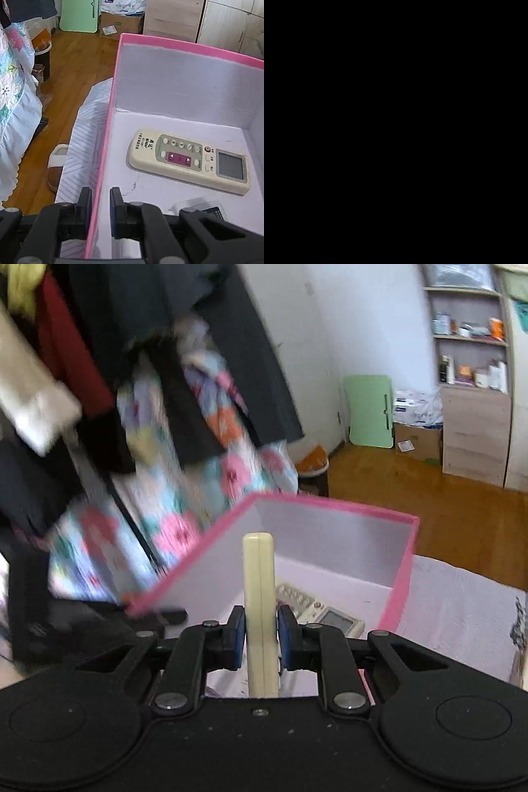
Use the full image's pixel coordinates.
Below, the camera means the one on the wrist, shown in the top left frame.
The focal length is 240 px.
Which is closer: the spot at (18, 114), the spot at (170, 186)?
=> the spot at (170, 186)
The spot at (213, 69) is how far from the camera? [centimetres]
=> approximately 26.8 cm
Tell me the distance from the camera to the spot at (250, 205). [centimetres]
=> approximately 24.3 cm
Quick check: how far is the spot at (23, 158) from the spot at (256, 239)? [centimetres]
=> approximately 117.0 cm
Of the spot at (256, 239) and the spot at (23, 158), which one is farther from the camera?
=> the spot at (23, 158)
